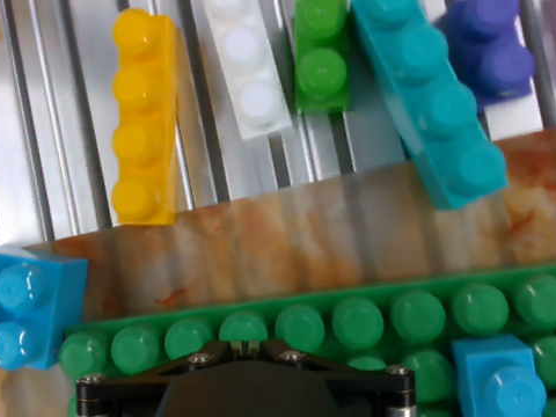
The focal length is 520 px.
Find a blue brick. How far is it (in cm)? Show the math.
Pixel: (16, 287)
Edge pixels: (2, 366), (20, 249)
Span in the image = sqrt((20 - 2)^2 + (366 - 249)^2) = 118 px
Actual span: about 6.9 cm
Distance from the camera = focal length * actual span / span in the image = 520 * 6.9 / 118 = 30.4 cm
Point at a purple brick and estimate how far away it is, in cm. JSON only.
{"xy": [492, 63], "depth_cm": 27.7}
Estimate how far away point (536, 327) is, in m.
0.276
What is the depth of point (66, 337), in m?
0.322
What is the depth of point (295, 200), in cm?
32.9
